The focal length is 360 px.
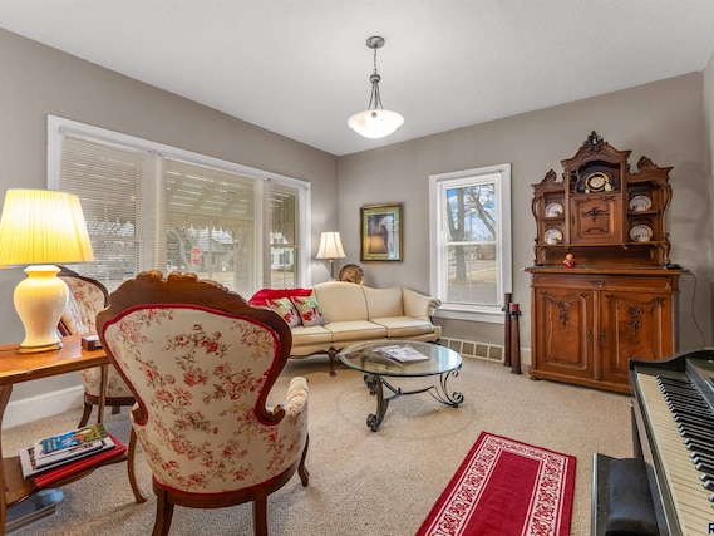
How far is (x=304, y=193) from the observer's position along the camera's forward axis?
192 inches

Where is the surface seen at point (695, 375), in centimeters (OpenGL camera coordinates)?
(133, -42, -145)

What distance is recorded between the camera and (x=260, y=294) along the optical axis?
401 centimetres

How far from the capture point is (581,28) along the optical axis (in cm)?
253

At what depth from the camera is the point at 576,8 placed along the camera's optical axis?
2.33 meters

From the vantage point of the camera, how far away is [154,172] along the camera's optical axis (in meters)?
3.25

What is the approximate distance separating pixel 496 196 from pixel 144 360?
4014mm

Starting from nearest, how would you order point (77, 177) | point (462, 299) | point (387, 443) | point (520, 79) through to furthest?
point (387, 443) < point (77, 177) < point (520, 79) < point (462, 299)

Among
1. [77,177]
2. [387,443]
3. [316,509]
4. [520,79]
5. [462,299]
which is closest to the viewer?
[316,509]

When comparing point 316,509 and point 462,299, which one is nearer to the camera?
point 316,509

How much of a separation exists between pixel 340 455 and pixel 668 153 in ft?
12.3

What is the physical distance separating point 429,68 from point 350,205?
2.53 m

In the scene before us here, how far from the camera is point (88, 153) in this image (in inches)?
110

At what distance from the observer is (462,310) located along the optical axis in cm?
443

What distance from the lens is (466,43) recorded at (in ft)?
8.71

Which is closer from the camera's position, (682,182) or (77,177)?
(77,177)

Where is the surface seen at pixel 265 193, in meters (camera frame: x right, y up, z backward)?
(-1.12, 0.90, -4.30)

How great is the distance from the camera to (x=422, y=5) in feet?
7.39

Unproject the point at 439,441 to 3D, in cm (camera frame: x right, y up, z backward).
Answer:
(53, -111, -230)

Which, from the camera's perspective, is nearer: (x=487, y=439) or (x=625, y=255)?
(x=487, y=439)

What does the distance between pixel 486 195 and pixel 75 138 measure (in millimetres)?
4065

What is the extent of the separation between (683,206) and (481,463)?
295 cm

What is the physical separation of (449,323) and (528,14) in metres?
3.19
